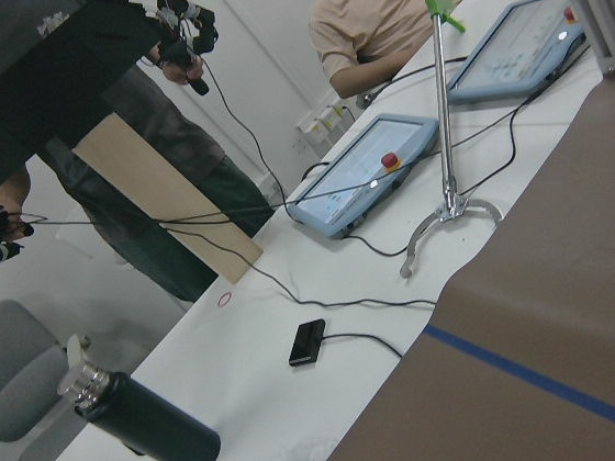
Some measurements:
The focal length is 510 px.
Tell me the distance from the viewpoint to the spot at (570, 42).
Answer:
28.7 in
Tell me the distance from the viewpoint to the spot at (581, 19).
Answer:
19.3 in
Tell me the distance from the viewpoint to the spot at (366, 187).
Answer:
32.9 in
